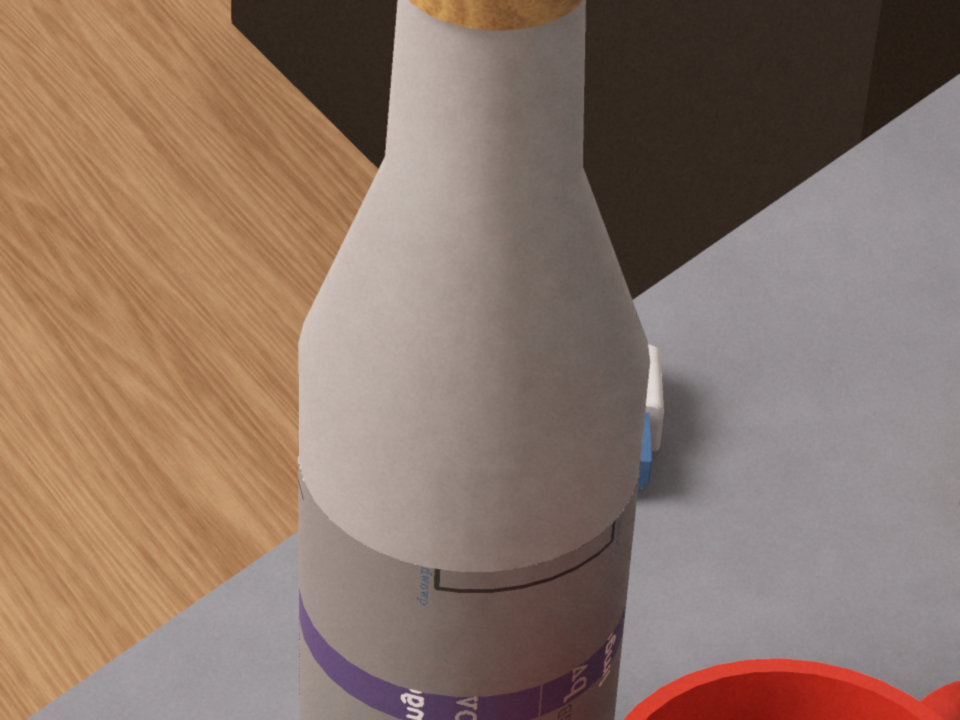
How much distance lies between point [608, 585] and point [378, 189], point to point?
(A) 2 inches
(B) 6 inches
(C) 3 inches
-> (C)
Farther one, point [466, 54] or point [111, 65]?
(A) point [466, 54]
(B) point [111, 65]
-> (B)
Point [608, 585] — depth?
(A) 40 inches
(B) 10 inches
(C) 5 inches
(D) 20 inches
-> (D)
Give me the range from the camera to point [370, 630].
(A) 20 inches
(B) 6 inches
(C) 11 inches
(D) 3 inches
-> (A)
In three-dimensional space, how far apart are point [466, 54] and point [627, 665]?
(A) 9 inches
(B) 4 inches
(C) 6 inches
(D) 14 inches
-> (A)
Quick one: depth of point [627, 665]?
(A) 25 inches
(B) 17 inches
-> (A)
